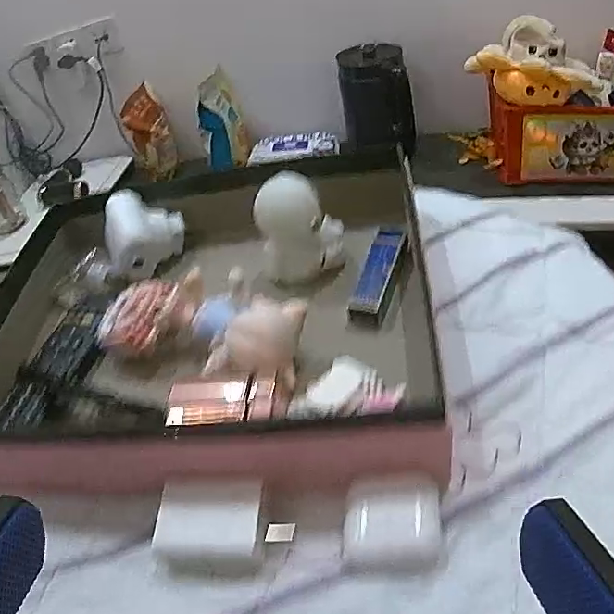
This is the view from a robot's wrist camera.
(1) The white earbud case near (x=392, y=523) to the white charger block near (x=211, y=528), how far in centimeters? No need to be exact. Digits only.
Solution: 8
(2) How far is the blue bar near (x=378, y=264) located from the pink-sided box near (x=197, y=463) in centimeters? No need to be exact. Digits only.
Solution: 17
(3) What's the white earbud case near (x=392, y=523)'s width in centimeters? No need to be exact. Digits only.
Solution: 4
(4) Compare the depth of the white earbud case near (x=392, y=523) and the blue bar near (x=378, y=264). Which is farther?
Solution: blue bar
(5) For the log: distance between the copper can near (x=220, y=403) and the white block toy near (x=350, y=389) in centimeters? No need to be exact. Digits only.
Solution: 6
